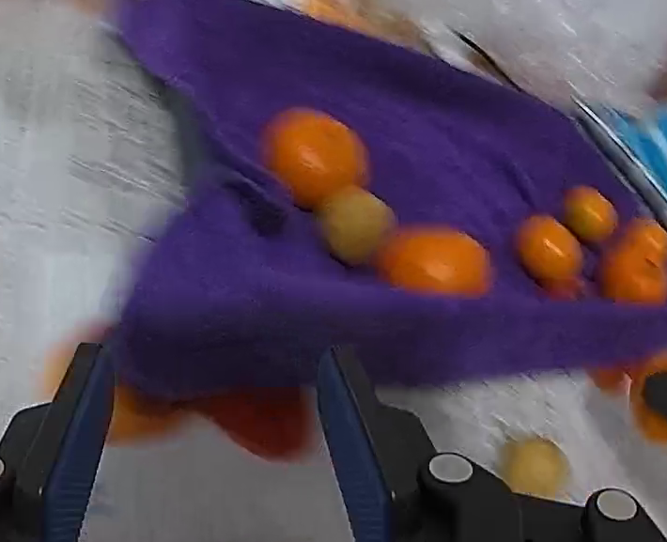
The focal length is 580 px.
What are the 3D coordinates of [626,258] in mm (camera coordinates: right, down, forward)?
(170, -3, 302)

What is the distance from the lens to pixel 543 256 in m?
0.279

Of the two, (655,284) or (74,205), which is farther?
(655,284)

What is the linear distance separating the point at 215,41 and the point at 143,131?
7.9 centimetres

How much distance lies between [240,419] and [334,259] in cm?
8.2

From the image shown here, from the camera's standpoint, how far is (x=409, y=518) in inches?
2.98

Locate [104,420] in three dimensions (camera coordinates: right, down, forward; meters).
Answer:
(-0.041, 0.028, 0.097)

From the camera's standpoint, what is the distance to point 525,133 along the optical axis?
407 mm

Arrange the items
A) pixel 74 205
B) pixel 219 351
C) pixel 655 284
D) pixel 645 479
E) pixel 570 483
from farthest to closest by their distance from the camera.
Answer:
pixel 655 284 → pixel 645 479 → pixel 570 483 → pixel 74 205 → pixel 219 351

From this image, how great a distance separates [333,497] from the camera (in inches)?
6.40

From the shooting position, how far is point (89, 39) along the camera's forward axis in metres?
0.259

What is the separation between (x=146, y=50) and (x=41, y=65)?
52 millimetres

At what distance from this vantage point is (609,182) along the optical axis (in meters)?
0.396

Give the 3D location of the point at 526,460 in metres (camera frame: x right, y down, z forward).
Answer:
(0.069, 0.065, 0.185)

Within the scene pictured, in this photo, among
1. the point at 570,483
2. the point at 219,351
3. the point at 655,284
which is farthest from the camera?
the point at 655,284

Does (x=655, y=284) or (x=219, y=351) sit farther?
(x=655, y=284)

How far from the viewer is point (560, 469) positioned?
190 millimetres

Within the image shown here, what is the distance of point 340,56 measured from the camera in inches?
12.93

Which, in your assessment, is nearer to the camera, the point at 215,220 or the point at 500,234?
the point at 215,220

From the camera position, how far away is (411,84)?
360 mm

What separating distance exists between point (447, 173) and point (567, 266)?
0.295 feet

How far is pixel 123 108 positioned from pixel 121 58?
0.149ft
